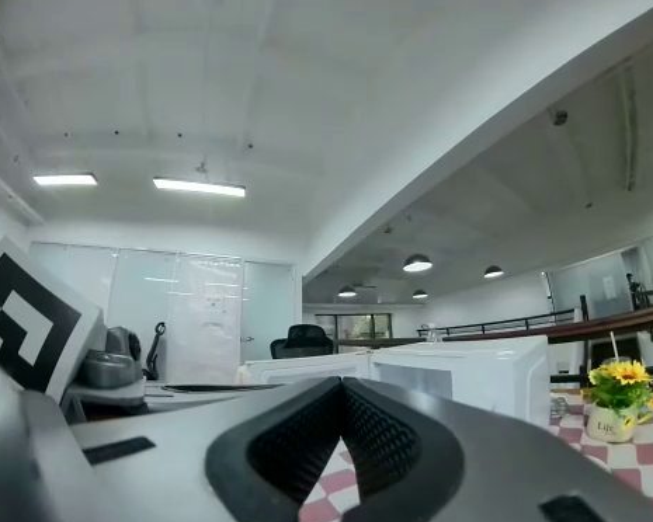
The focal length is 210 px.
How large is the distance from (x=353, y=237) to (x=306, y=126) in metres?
1.702

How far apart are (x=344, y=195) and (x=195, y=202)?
9.111 feet

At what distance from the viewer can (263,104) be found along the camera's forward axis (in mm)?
2364

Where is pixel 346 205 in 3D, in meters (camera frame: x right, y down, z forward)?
(0.239, -0.697, 2.613)

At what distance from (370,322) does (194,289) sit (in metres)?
4.627

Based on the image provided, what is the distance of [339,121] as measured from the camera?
2.614 m

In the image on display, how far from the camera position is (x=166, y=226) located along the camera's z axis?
3.313 m

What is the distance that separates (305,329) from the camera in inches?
61.35

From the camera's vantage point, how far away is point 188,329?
2.976 m

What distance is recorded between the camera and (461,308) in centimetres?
541.7

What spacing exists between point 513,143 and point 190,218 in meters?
5.320

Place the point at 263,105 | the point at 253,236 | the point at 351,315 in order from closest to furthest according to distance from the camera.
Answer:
the point at 263,105 < the point at 253,236 < the point at 351,315

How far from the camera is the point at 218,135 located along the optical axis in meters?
2.700

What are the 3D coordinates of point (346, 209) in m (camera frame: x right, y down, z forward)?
(0.238, -0.639, 2.597)

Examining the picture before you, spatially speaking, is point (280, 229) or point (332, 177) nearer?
point (332, 177)

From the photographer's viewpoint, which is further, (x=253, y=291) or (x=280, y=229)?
(x=280, y=229)

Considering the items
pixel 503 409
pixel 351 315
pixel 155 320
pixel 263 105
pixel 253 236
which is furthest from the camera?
pixel 351 315

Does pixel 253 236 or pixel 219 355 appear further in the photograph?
pixel 253 236

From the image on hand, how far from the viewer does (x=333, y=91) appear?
2.220m

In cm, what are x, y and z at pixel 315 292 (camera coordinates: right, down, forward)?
(-31.4, 85.9, 573.6)

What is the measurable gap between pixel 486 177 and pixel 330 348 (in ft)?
12.046

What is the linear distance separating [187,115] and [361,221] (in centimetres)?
274.9

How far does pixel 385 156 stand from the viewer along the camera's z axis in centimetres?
188.8
